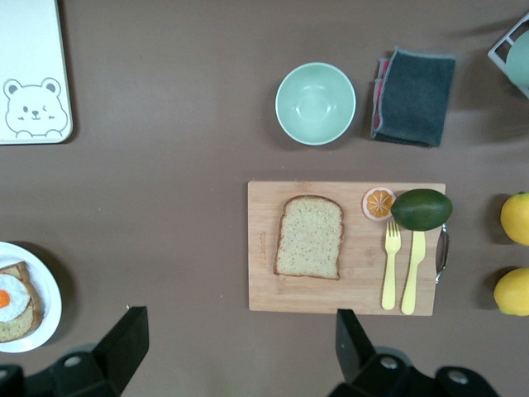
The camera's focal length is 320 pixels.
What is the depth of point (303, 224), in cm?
55.1
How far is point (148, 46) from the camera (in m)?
0.536
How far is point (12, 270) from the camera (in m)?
0.595
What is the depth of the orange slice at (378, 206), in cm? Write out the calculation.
True size ≈ 5.6 cm
Opposite edges: (378, 187), (378, 220)
Size in pixels = 220 − 187 = 33 px
Distance from the camera = focal length × true size / size in pixels = 320 × 5.6 / 33 = 54.3 cm
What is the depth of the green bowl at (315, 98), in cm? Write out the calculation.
True size ≈ 12.2 cm
Opposite edges: (315, 62), (315, 145)
Size in pixels = 145 − 62 = 83 px
Distance from the camera = focal length × true size / size in pixels = 320 × 12.2 / 83 = 47.0 cm
